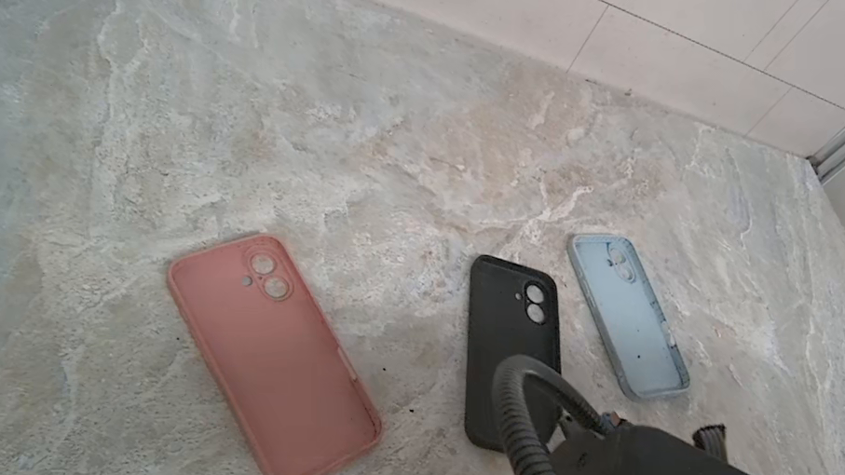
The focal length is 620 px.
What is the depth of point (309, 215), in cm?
44.5
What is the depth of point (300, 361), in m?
0.386
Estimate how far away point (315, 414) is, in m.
0.374
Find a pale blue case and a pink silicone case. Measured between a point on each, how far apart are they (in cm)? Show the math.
Pale blue case: at (629, 315), depth: about 54.8 cm
Pink silicone case: at (275, 369), depth: about 37.6 cm
Difference in the image plane: about 25.2 cm
Depth difference = 54.8 - 37.6 = 17.2 cm
Total distance = sqrt(difference in the image plane^2 + depth difference^2) = sqrt(25.2^2 + 17.2^2) = 30.5 cm
